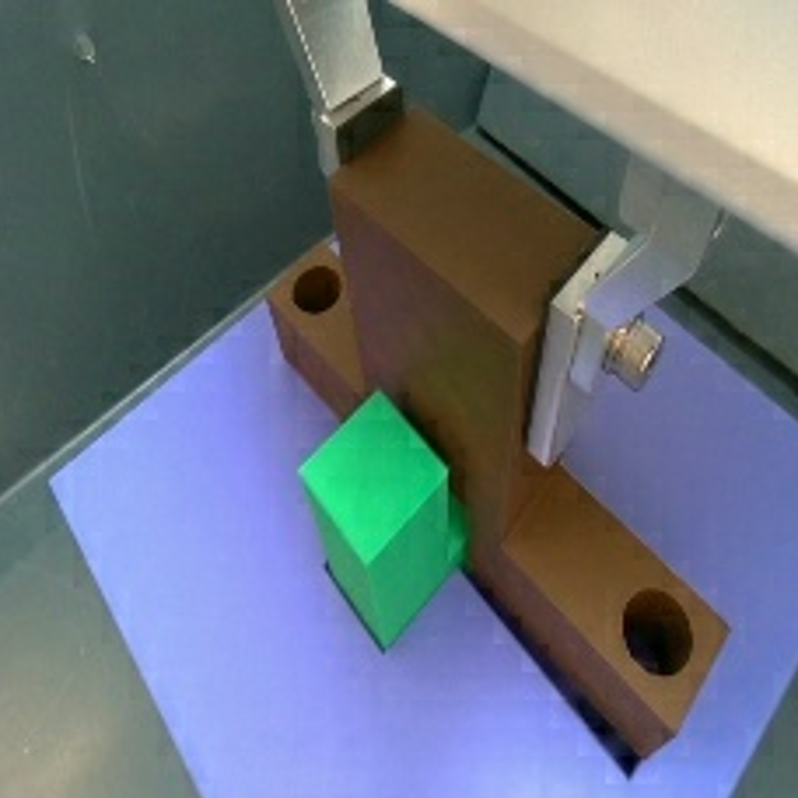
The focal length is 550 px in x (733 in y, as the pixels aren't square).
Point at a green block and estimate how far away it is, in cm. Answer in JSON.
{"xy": [376, 509], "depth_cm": 14.6}
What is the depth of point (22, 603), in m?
0.248
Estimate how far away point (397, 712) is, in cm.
17.6
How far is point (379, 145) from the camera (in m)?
0.138
